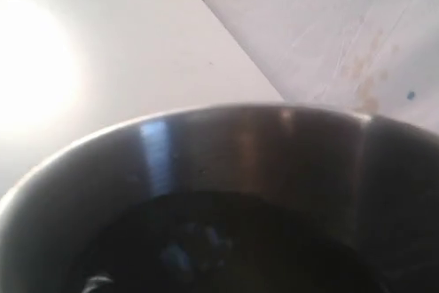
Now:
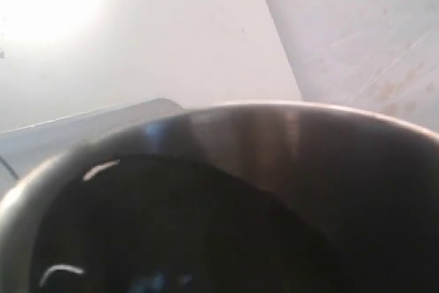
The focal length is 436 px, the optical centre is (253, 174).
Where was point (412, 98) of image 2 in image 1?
[383, 65]
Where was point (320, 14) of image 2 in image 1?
[273, 20]
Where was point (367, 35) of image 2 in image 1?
[322, 23]
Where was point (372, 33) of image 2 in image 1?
[325, 19]
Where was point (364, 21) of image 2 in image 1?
[314, 12]
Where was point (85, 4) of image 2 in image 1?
[52, 96]
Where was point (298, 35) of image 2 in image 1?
[260, 46]
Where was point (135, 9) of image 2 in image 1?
[99, 82]
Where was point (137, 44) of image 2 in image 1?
[111, 113]
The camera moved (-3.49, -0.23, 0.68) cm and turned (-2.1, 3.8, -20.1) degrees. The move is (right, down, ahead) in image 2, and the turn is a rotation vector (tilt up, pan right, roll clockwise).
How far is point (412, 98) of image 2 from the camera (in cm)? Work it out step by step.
Match in image 1: (383, 65)
Lens distortion: small
Without the rotation = (383, 65) rotated by (2.1, -3.8, 20.1) degrees = (385, 96)
Disparity in x = 385 − 412 = -27 px
Pixels from centre = 385 − 253 = 132 px
Depth = (focal length × move right − pixels from centre × move ahead) / disparity = (436 × (-3.49) − 132 × 0.68) / (-27) = (-1521.64 − 89.76) / (-27) = -1611.4 / (-27) = 59.7 cm
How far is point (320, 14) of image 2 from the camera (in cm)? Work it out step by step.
Match in image 1: (273, 20)
Lens distortion: small
Without the rotation = (273, 20) rotated by (2.1, -3.8, 20.1) degrees = (300, 14)
Disparity in x = 300 − 320 = -20 px
Pixels from centre = 300 − 253 = 47 px
Depth = (focal length × move right − pixels from centre × move ahead) / disparity = (436 × (-3.49) − 47 × 0.68) / (-20) = (-1521.64 − 31.96) / (-20) = -1553.6 / (-20) = 77.7 cm
